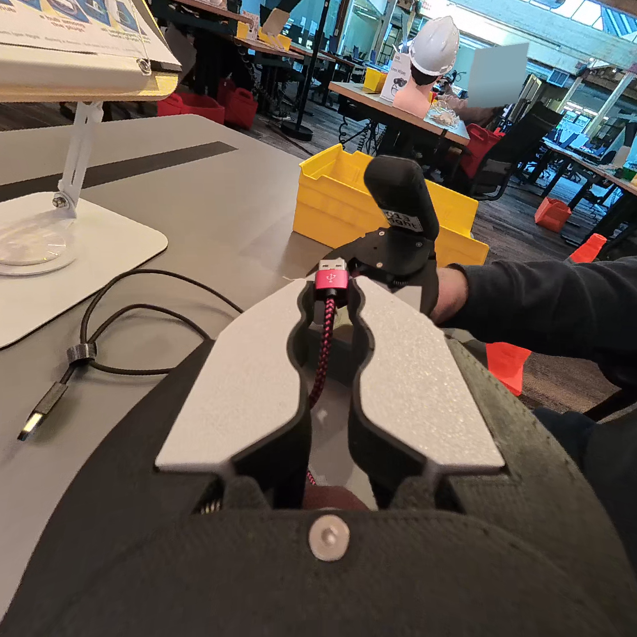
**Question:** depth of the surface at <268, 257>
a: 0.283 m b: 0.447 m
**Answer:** b

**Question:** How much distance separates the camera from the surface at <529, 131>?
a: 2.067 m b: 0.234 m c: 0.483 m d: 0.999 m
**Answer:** a

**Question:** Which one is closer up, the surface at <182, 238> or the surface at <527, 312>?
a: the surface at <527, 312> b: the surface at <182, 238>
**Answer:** a

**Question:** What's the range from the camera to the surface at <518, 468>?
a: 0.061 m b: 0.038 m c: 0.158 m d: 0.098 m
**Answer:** a

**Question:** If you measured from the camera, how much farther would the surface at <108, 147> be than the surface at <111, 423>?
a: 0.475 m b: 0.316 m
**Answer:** b

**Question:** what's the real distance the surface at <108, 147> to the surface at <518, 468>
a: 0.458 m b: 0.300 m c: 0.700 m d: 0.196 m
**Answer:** c

